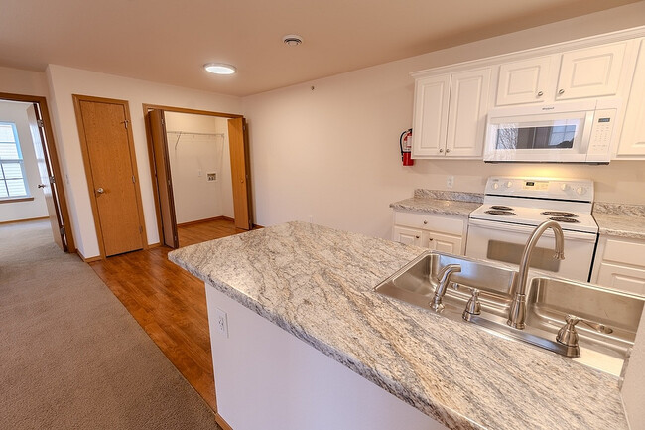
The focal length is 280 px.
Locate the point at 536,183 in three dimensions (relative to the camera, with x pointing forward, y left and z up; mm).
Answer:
(2408, -1845, 274)

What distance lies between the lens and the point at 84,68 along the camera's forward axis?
3318mm

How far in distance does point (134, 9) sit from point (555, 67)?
309cm

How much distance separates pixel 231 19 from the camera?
2.18 meters

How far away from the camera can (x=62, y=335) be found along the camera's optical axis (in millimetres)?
2240

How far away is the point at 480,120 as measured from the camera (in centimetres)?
242

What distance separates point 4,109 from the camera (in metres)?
5.57

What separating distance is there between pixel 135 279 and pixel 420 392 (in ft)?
11.8

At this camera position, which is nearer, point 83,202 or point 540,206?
point 540,206

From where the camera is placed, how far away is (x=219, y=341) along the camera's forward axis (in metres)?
1.36

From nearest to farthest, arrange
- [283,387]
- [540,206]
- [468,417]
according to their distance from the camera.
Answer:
1. [468,417]
2. [283,387]
3. [540,206]

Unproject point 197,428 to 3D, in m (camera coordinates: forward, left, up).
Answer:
(1.50, 0.67, -1.15)

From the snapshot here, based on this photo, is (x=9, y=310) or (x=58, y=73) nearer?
(x=9, y=310)

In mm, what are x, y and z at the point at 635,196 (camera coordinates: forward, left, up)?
(2117, -2375, 143)

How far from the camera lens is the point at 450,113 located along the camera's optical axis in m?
2.56

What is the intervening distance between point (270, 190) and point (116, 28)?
296cm

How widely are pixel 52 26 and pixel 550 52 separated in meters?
3.87

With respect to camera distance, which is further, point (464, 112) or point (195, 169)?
point (195, 169)

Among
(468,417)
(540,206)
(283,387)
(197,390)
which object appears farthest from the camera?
(540,206)

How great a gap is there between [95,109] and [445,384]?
461 centimetres

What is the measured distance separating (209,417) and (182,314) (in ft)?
3.90

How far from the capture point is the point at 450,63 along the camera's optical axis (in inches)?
108

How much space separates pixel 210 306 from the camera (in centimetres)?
136
